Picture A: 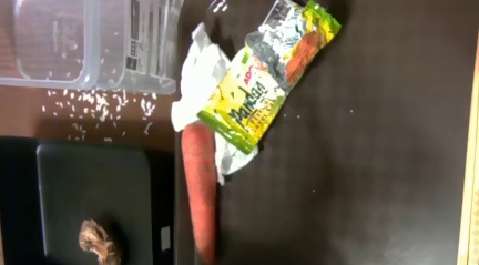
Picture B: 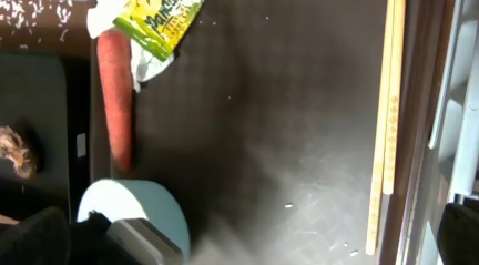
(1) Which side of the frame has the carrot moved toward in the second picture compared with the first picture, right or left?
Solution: left
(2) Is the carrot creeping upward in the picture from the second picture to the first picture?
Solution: no
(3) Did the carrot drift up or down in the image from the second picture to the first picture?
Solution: down
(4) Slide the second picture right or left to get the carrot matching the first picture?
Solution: right
